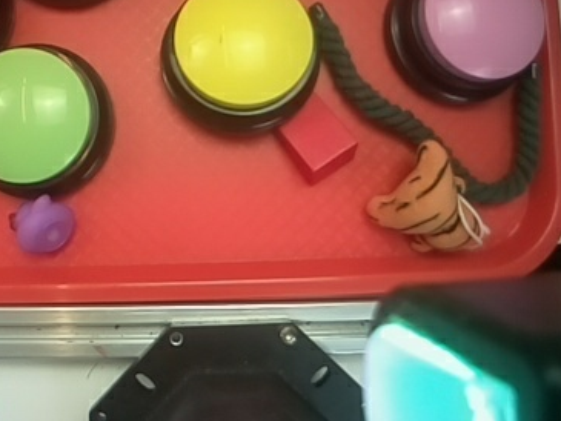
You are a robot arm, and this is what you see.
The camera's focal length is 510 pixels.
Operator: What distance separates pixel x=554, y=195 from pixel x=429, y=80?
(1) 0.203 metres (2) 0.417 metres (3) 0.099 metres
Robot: (3) 0.099 metres
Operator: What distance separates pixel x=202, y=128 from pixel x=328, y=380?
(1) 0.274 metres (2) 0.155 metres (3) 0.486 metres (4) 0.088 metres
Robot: (2) 0.155 metres
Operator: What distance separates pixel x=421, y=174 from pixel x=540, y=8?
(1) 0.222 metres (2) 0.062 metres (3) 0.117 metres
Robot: (3) 0.117 metres
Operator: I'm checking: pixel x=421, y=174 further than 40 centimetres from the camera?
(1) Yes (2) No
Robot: (2) No
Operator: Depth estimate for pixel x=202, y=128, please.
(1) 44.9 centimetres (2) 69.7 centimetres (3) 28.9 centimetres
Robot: (3) 28.9 centimetres
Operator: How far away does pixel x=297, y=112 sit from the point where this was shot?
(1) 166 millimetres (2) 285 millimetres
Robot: (2) 285 millimetres
